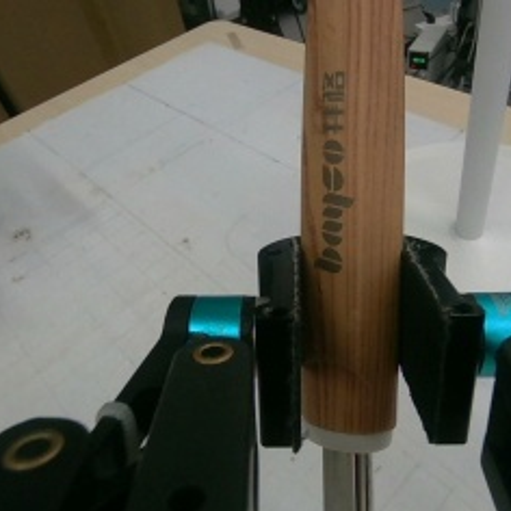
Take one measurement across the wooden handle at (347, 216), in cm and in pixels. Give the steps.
Real size ≈ 2.0 cm
Endpoints: (301, 216), (401, 218)
Apparent size = √((401 - 301)² + (218 - 216)²) = 100 px
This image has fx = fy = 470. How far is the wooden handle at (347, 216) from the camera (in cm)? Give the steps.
Depth = focal length × real size / apparent size = 470 × 2.0 / 100 = 9.4 cm
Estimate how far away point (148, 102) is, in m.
0.540
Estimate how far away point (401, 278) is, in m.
0.097
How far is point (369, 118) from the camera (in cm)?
9.0
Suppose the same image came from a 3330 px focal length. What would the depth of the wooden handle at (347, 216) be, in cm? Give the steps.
Depth = focal length × real size / apparent size = 3330 × 2.0 / 100 = 66.6 cm
